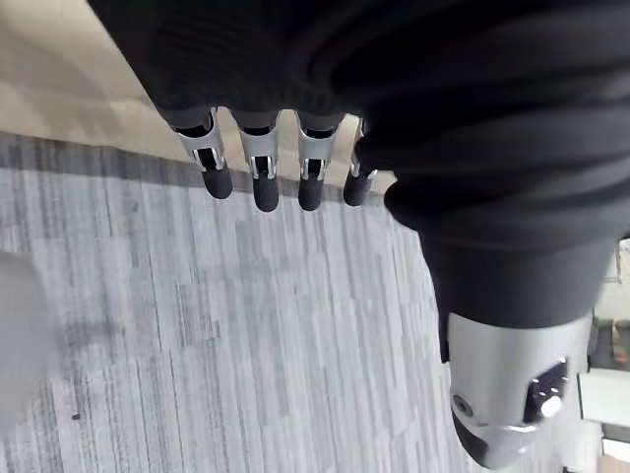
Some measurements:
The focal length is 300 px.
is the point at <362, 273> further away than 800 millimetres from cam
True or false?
true
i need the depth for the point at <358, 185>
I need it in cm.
16 centimetres
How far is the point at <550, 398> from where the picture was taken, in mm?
79 millimetres
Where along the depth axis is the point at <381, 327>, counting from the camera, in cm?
111 centimetres
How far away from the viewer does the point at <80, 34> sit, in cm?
28 centimetres
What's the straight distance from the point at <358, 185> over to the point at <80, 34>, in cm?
33 centimetres
